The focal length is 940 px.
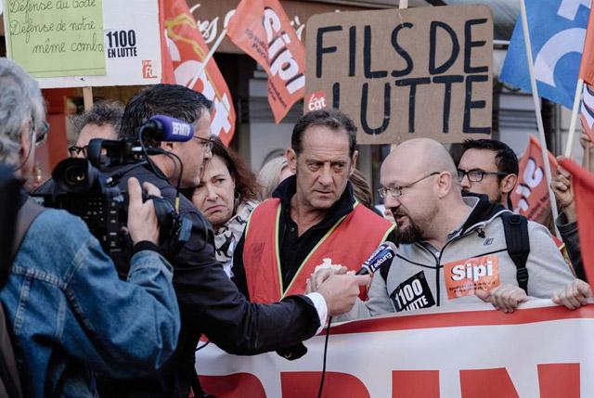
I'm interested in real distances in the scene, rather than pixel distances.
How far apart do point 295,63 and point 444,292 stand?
3771 millimetres

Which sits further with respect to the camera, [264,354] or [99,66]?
[99,66]

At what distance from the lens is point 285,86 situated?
7.21m

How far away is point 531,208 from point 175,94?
4729mm

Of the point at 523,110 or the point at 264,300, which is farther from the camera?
the point at 523,110

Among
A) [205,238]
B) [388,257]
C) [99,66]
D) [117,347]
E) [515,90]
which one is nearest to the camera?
[117,347]

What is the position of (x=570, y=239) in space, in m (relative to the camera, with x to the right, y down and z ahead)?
(1.11, 0.17, 3.85)

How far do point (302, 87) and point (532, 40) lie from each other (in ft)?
7.02

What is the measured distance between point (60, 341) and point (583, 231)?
5.69ft

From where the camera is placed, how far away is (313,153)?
4352 mm

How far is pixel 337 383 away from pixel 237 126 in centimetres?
856

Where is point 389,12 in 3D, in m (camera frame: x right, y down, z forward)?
(0.55, -1.11, 5.61)

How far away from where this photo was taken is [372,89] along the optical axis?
557cm

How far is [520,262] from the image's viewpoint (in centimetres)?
360

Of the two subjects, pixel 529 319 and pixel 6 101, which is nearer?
pixel 6 101

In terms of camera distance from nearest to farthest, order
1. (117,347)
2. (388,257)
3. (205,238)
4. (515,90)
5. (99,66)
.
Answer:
1. (117,347)
2. (205,238)
3. (388,257)
4. (99,66)
5. (515,90)

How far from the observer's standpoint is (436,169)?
4.00 metres

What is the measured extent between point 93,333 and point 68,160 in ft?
1.61

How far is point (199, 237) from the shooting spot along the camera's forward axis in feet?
9.30

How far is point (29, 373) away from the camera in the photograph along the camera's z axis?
2.29 meters

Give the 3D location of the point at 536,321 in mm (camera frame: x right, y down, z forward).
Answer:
(848, 433, 3336)

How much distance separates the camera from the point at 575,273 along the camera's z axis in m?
3.88

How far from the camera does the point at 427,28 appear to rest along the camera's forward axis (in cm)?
550
